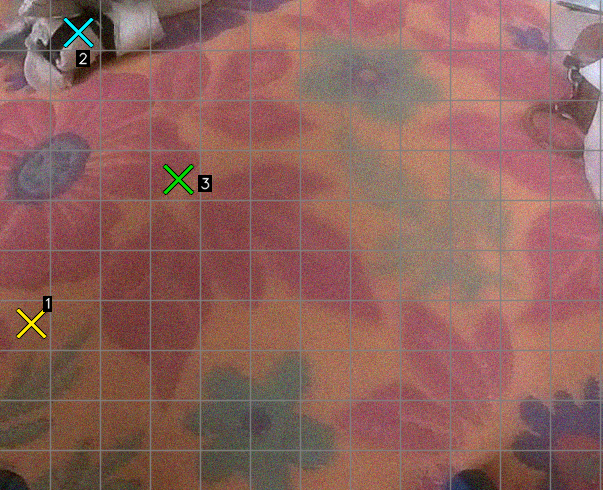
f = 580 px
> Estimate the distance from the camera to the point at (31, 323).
The depth of the point at (31, 323) is 14.3 cm.
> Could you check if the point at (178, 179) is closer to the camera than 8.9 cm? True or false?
False.
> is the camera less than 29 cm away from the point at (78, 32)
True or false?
True.
